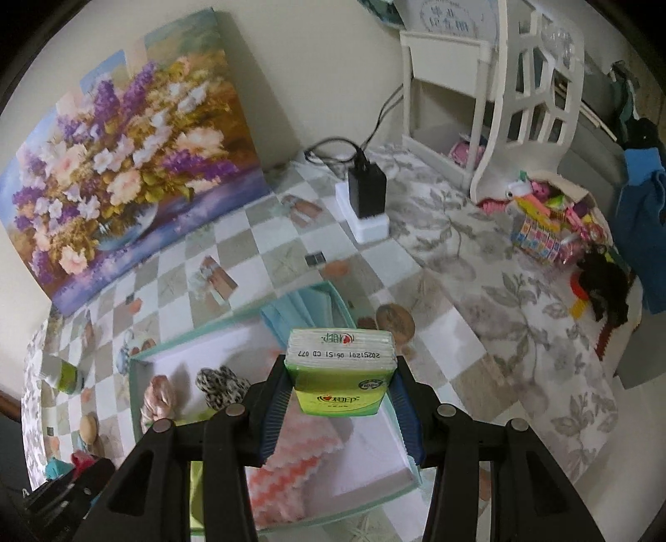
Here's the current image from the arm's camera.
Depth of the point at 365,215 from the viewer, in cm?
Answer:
about 32.9cm
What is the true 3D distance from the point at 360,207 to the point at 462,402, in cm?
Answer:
about 26.1cm
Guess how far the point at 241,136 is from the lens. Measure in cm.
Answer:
about 35.0cm
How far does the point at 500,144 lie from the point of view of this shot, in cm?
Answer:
about 29.4cm
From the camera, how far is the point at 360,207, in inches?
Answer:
about 12.4in
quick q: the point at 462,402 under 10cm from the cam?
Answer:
no
